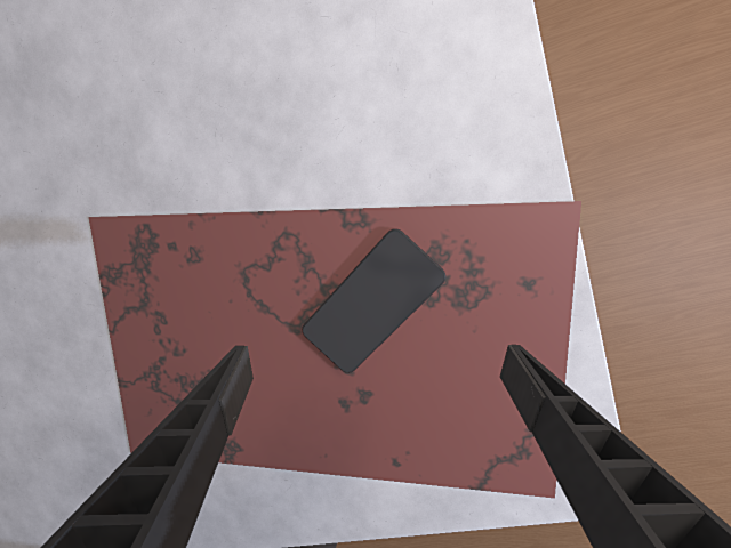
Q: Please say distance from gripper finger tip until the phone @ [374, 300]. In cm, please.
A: 16.8 cm
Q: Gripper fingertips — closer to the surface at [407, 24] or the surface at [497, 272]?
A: the surface at [497, 272]
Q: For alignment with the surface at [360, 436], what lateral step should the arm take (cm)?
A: 0.8 cm to the left
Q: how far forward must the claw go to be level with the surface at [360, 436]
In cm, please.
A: 12.4 cm
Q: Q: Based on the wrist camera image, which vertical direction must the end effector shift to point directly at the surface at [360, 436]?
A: down
